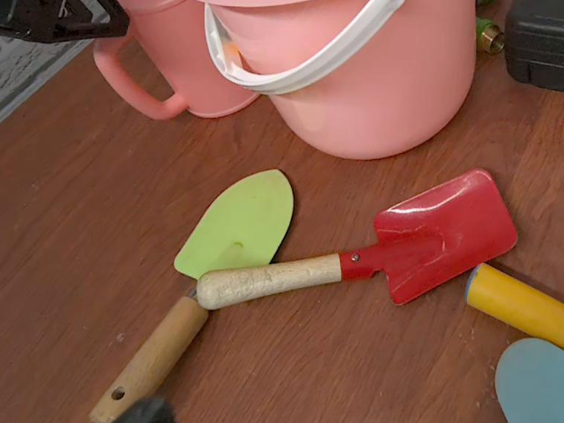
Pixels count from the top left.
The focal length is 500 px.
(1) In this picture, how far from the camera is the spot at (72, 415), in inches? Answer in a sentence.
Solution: The spot at (72, 415) appears at a camera distance of 16 inches.
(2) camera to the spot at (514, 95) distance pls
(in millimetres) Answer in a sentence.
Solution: The spot at (514, 95) has a depth from the camera of 371 millimetres.
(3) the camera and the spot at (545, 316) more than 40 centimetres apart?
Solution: No
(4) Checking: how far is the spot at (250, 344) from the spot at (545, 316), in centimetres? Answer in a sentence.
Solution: The segment joining the spot at (250, 344) and the spot at (545, 316) has a length of 19 centimetres.
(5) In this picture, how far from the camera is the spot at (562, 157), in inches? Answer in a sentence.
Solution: Along the camera's viewing axis, the spot at (562, 157) is 13 inches out.
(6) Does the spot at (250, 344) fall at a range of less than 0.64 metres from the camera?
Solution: Yes
